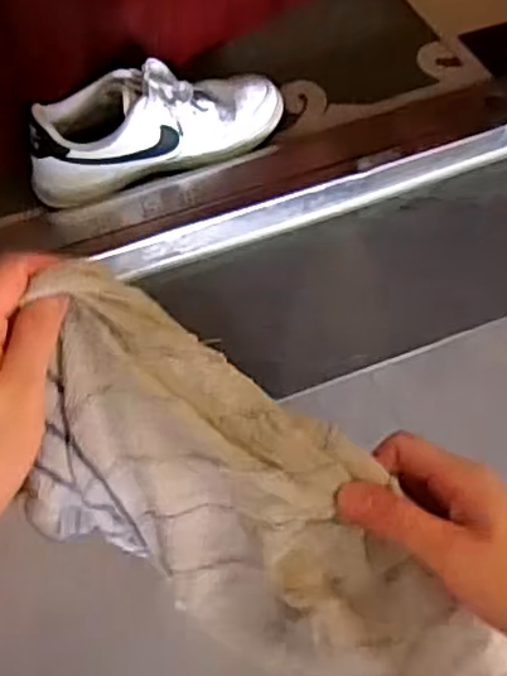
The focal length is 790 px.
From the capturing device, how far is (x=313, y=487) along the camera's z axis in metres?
0.40

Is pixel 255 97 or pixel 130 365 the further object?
pixel 255 97

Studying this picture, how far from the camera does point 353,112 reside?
0.92 m

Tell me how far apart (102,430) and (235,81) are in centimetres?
56.1

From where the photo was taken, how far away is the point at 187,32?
820mm

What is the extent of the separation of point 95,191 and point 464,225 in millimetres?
409

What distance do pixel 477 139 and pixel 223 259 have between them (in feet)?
0.97

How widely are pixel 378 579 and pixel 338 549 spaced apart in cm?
2.4

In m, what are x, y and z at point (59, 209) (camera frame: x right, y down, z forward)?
(-0.199, -0.132, 0.797)

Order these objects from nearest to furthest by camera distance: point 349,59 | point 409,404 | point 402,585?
point 402,585
point 409,404
point 349,59

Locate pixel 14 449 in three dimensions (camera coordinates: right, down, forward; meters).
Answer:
(-0.101, 0.047, 0.329)

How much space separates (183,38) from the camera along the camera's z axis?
82.2cm

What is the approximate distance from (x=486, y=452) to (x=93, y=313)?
46.7 cm

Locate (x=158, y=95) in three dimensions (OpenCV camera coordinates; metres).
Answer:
(-0.091, -0.233, 0.744)

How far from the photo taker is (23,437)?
334mm

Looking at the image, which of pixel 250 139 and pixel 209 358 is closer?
pixel 209 358

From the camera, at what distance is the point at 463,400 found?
726 millimetres

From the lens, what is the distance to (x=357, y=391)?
708mm

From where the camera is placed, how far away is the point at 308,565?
1.330ft

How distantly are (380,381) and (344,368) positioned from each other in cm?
3.5

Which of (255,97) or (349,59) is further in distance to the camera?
(349,59)

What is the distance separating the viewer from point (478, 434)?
0.72 m

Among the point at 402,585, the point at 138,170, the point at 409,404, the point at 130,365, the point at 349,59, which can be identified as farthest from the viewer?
the point at 349,59
